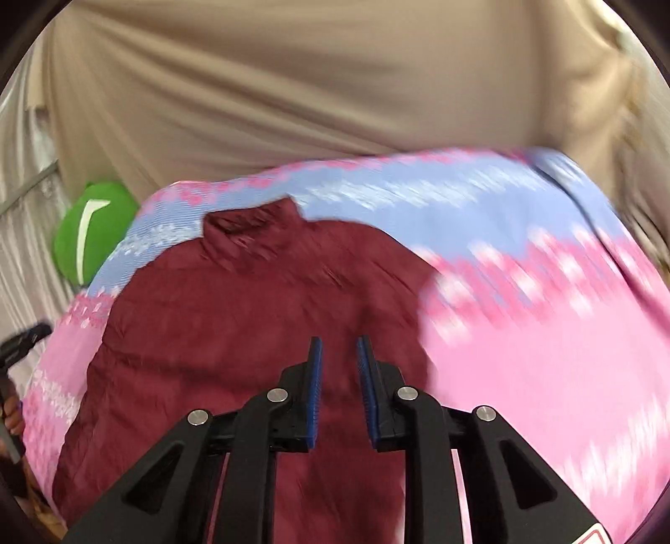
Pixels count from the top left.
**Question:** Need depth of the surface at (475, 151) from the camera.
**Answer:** 42cm.

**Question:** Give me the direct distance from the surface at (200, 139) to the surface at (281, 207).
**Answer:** 30cm.

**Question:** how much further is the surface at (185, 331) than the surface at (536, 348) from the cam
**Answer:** 11cm.

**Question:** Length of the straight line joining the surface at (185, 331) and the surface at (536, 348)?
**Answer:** 43cm.

